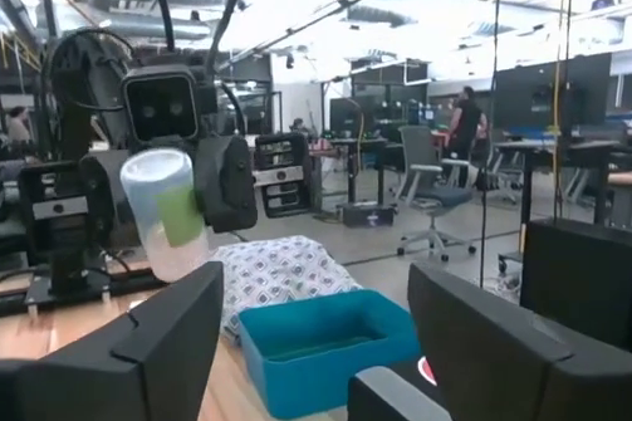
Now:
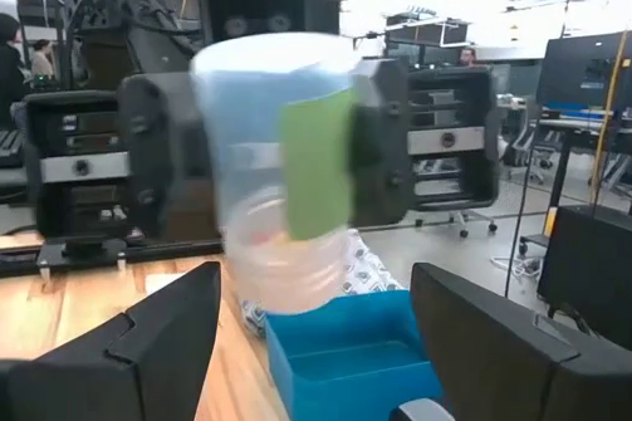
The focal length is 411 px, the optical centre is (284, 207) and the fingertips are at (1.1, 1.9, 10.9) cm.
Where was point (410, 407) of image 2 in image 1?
[365, 374]
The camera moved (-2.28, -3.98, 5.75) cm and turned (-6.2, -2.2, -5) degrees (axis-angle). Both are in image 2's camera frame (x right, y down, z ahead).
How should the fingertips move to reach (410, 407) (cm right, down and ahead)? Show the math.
Same point in image 1: (365, 374)
Lens distortion: small
With the camera's turn undone = (365, 374) rotated by (6.2, 2.2, 5) degrees = (366, 332)
Parallax in y = 332 − 407 = -75 px
Pixels from centre = 332 − 207 = 125 px
Depth = (focal length × move down − pixels from centre × move ahead) ÷ parallax = (411 × (-3.98) − 125 × 5.75) ÷ (-75) = (-1635.78 − 718.75) ÷ (-75) = -2354.53 ÷ (-75) = 31.4 cm
Right of the camera ≈ 9.8 cm
Down from the camera ≈ 15.5 cm
Offset = (right, down, depth) − fingertips = (9.8, 15.5, 31.4) − (1.1, 1.9, 10.9) = (8.7, 13.6, 20.5) cm
Would the fingertips close on that exact spot? no
